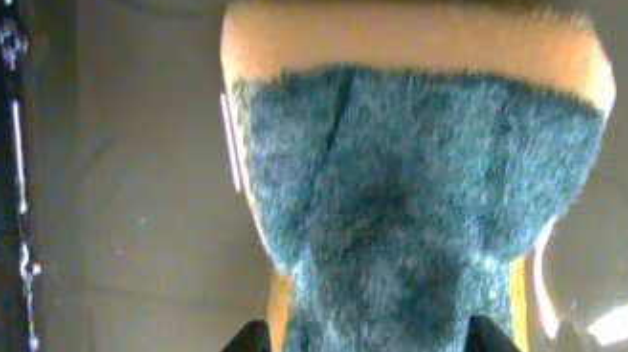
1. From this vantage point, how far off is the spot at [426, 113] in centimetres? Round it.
8 centimetres or so.
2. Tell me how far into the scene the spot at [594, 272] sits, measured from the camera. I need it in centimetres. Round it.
It's 12 centimetres away.
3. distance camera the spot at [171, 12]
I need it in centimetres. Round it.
Roughly 10 centimetres.
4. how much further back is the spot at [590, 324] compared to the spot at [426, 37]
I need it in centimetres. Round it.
By about 4 centimetres.
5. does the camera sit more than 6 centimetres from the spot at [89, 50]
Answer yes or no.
Yes.
